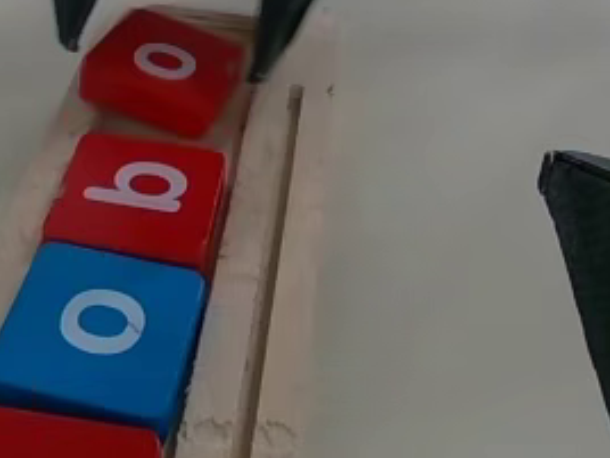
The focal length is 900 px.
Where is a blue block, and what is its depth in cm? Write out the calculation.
Position in the image: (99, 333)
Opposite edges: (6, 318), (189, 356)
Span in the image = sqrt((189 - 6)^2 + (356 - 318)^2) = 187 px
True span: about 2.9 cm
Distance = focal length * true span / span in the image = 900 * 2.9 / 187 = 14.0 cm
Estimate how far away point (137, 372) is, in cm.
13.2
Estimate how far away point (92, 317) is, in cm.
14.0
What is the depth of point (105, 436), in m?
0.123
